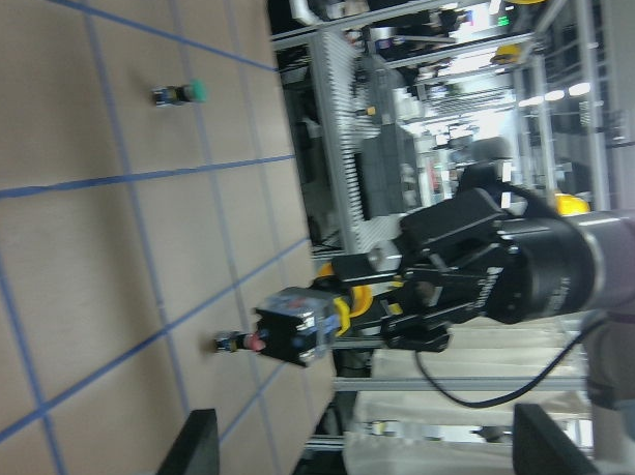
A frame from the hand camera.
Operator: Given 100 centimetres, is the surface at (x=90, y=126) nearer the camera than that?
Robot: Yes.
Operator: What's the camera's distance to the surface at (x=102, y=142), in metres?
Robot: 0.679 metres.
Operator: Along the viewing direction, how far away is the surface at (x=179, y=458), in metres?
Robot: 0.116 metres.
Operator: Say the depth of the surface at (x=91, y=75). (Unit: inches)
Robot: 26.5 inches.
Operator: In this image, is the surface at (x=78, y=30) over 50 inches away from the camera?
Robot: No.
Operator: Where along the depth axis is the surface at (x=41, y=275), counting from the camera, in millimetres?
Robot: 565 millimetres.
